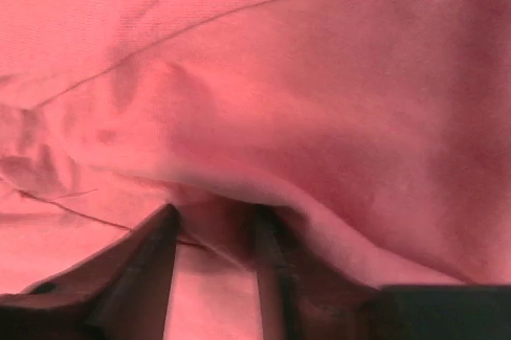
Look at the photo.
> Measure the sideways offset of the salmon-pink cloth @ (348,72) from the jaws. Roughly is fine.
My estimate is 4 centimetres right.
